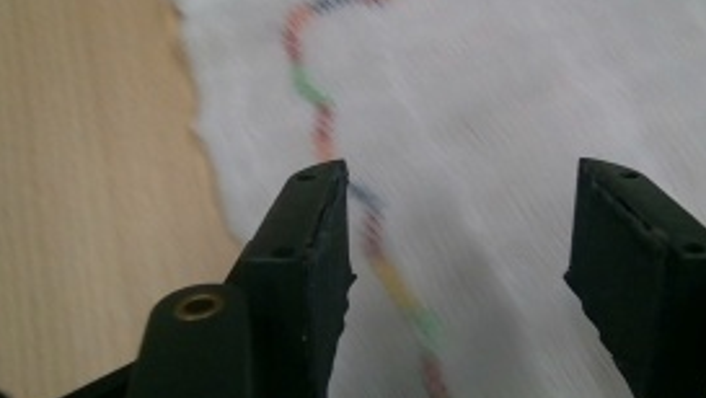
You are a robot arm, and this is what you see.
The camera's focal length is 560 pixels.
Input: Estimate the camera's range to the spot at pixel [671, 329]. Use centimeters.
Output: Close to 6.9 cm.
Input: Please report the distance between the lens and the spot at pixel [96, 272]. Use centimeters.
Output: It's roughly 13.1 cm from the lens.
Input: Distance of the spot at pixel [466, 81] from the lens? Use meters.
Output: Looks like 0.153 m.
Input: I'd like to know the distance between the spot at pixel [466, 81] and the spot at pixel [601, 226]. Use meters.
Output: Around 0.078 m.
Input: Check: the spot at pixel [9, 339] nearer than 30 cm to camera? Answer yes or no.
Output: Yes
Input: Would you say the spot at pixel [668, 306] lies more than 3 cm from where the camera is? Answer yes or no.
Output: Yes
